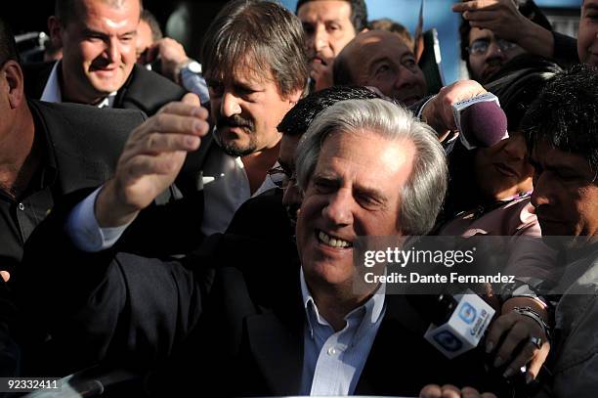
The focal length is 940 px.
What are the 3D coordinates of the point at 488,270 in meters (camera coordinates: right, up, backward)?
(0.47, -0.18, -2.35)

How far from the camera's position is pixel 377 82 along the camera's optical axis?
362 centimetres

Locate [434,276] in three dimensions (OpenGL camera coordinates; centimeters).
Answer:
(32, -18, -222)

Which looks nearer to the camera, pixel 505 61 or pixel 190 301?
pixel 190 301

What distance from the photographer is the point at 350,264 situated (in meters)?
2.19

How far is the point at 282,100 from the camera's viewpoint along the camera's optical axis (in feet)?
11.1

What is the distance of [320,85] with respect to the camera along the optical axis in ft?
13.6

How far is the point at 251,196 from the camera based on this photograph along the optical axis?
3.27 metres

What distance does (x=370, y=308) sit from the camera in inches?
88.1

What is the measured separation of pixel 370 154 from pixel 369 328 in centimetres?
41

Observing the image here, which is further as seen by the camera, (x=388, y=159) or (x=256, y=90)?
(x=256, y=90)

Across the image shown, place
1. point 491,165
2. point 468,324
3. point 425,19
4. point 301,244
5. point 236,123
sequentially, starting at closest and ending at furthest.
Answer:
point 468,324 → point 301,244 → point 491,165 → point 236,123 → point 425,19

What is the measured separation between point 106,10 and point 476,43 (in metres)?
1.52

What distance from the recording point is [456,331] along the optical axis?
1.86 meters

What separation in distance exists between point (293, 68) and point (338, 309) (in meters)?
1.37

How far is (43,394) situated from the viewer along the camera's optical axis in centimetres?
196

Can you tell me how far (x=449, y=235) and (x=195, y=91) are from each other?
219cm

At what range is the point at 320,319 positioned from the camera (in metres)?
2.26

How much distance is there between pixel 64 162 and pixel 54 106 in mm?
331

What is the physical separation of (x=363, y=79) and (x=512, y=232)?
1221 mm

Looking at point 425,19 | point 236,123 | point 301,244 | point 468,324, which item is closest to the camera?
point 468,324

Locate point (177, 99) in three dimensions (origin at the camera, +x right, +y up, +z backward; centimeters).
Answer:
(-51, 42, -394)

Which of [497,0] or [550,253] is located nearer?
[550,253]
